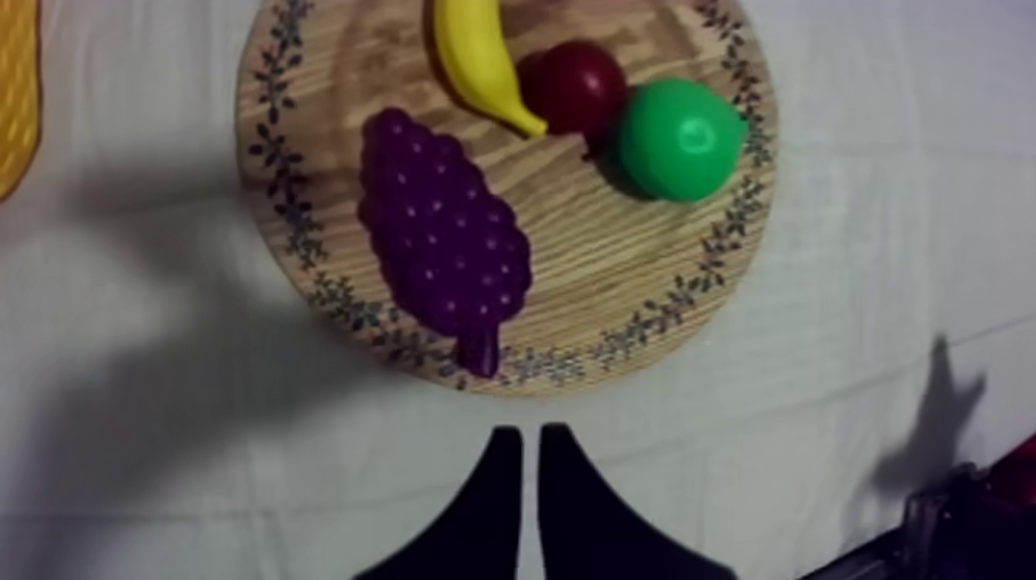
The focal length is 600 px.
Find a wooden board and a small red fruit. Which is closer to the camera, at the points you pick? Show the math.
Wooden board: at (617, 269), depth ≈ 34.9 cm
Small red fruit: at (575, 84), depth ≈ 29.3 cm
Comparison: 29.3 < 34.9
Closer to the camera: small red fruit
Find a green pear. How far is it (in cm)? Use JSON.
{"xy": [680, 141], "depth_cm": 29.7}
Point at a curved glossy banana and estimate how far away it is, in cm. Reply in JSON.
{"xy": [478, 64], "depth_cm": 29.8}
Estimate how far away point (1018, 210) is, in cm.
45.3
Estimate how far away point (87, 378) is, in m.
0.285
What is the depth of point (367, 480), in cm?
32.8
